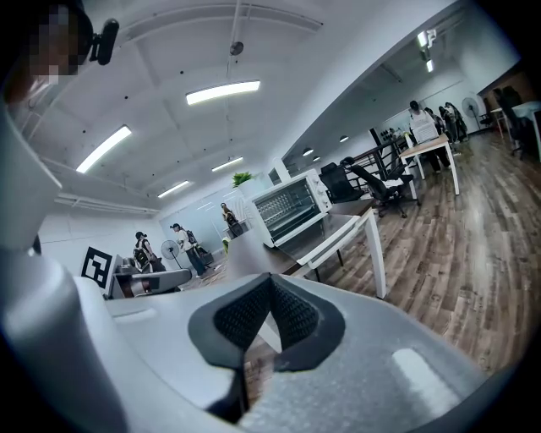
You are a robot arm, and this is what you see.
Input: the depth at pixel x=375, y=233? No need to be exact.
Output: Looks like 2 feet.
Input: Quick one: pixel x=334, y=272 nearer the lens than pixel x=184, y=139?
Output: yes
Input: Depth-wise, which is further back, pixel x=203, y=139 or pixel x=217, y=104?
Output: That would be pixel x=203, y=139.
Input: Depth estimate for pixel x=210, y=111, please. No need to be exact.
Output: Around 9 feet.
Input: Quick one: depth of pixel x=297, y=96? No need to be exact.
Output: Approximately 8 feet.
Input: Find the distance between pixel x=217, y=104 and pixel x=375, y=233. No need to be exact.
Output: 13 feet or so.
